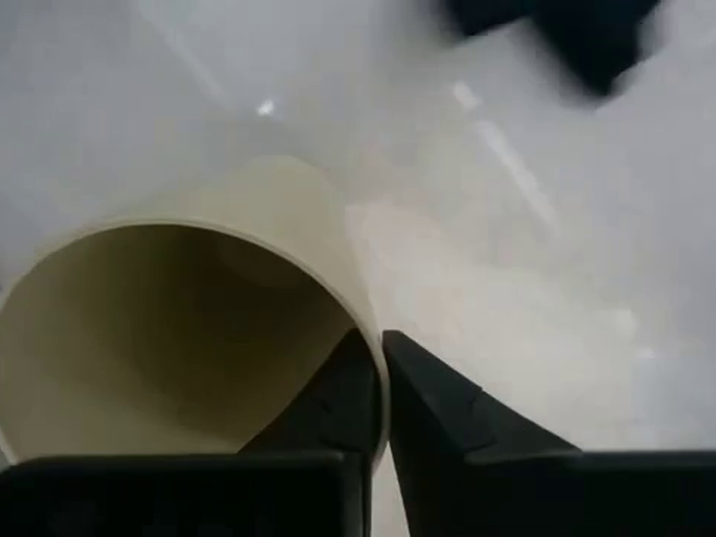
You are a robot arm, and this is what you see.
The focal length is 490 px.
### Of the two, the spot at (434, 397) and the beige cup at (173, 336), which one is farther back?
beige cup at (173, 336)

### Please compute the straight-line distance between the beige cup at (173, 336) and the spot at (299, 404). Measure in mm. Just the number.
94

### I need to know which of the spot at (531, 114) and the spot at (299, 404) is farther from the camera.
spot at (531, 114)

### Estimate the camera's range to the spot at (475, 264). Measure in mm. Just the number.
267

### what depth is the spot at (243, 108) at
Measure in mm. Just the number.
234

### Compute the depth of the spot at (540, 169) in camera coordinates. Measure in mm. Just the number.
253

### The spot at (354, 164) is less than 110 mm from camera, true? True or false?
false

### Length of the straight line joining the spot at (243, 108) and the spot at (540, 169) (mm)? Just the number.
153

